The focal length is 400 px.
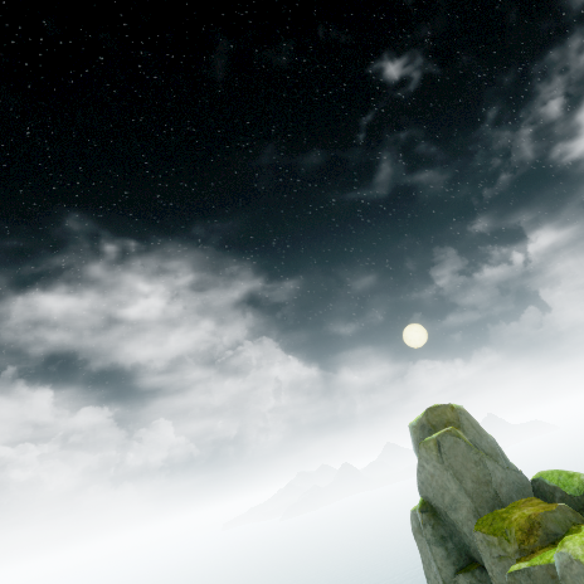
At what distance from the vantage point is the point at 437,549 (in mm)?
13252

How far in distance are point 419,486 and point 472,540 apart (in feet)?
7.39

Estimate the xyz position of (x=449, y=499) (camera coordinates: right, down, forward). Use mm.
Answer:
(5378, 6836, 13225)

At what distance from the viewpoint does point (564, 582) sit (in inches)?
315

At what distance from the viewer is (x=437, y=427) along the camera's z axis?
1486 centimetres

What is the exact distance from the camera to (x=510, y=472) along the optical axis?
1352 centimetres

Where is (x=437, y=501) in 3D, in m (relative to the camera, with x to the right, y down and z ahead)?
(5.13, 7.14, 13.70)

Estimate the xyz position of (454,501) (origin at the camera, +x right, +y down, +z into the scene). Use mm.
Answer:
(5480, 6841, 13068)

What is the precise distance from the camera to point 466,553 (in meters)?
12.9

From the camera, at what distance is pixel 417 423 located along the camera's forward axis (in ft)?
51.3

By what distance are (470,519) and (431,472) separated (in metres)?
1.72

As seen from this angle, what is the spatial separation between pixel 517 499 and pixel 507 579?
4.35 metres

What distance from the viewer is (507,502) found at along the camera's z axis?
41.0 feet

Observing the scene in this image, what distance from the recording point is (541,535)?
32.7ft

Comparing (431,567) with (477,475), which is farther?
(431,567)

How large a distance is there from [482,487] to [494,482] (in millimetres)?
415

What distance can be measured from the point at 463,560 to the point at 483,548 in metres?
2.34

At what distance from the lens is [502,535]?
34.9 feet

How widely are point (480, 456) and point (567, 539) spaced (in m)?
5.22
